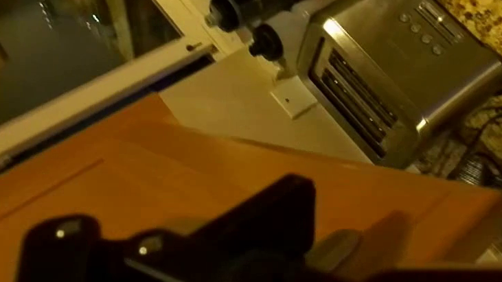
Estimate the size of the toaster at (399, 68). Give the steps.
Physical size ≈ 24.3 cm
Opposite edges: (338, 0), (449, 124)
Size in pixels = sqrt((449 - 338)^2 + (124 - 0)^2) = 166 px
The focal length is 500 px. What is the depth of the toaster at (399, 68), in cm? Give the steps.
Depth = focal length * physical size / size in pixels = 500 * 24.3 / 166 = 73.2 cm
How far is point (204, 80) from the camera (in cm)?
89.6
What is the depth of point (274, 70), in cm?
92.0
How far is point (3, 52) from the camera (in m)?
1.021
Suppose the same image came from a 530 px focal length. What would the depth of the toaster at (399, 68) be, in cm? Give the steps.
Depth = focal length * physical size / size in pixels = 530 * 24.3 / 166 = 77.6 cm
